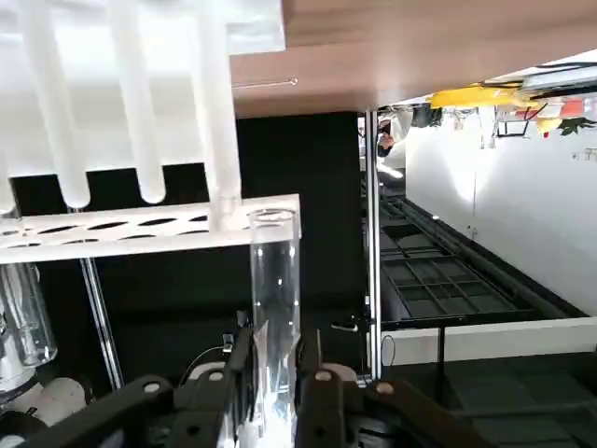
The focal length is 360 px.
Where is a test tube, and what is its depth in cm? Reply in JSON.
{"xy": [274, 229], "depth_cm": 13.3}
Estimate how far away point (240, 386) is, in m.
0.12
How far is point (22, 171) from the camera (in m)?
0.17
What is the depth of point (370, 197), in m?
1.39
